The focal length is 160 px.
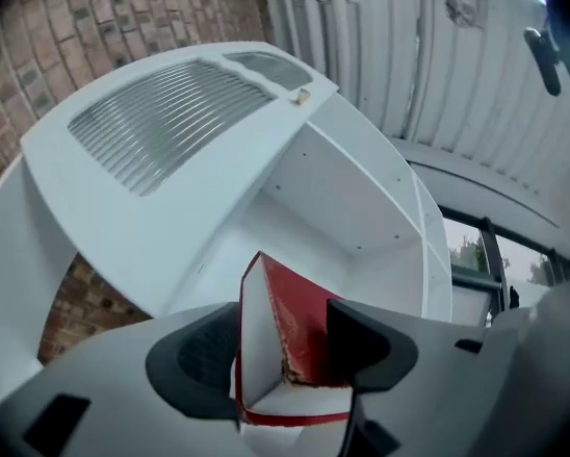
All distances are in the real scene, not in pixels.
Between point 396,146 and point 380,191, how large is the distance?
145.3cm

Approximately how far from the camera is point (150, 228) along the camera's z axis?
92 mm

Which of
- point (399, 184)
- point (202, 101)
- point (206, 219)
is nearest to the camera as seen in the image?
point (206, 219)

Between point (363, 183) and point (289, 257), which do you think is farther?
point (289, 257)

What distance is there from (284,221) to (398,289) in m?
0.366

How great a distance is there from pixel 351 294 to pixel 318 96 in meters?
0.556

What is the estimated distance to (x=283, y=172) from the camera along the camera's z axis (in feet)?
1.233

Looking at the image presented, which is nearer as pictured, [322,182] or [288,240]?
[322,182]

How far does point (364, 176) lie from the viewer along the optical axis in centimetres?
29.6

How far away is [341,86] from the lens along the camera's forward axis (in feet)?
2.686

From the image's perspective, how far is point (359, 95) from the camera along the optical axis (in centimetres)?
111.0

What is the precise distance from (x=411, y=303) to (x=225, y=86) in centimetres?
56.4

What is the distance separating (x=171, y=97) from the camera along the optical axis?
0.149 metres

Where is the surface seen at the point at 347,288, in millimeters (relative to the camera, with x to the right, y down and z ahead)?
(209, 202, 486)

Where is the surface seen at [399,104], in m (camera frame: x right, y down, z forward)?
(1.049, -1.124, 1.011)

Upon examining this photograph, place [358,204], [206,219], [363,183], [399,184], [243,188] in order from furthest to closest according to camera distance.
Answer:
[399,184]
[358,204]
[363,183]
[243,188]
[206,219]

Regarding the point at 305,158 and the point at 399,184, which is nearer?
the point at 305,158

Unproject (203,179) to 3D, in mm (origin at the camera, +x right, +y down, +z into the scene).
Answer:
(-69, -41, 121)

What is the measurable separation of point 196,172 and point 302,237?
39.3 cm

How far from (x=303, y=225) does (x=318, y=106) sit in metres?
0.330

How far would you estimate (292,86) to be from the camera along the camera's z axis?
0.255 metres

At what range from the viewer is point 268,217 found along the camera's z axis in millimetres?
457

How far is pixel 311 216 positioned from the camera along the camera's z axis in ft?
1.550
